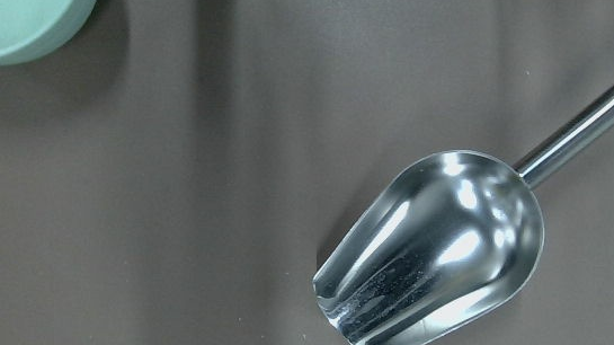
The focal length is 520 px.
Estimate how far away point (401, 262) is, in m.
0.322
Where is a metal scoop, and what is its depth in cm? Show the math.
Position in the image: (434, 258)
Endpoints: (470, 150), (534, 268)
Size in the image = √((534 − 470)² + (268 − 150)²) = 134 px
Real size ≈ 7.8 cm
Depth = focal length × real size ÷ size in the image = 520 × 7.8 ÷ 134 = 30.3 cm
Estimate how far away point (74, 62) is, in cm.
33.7
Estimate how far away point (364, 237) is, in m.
0.316
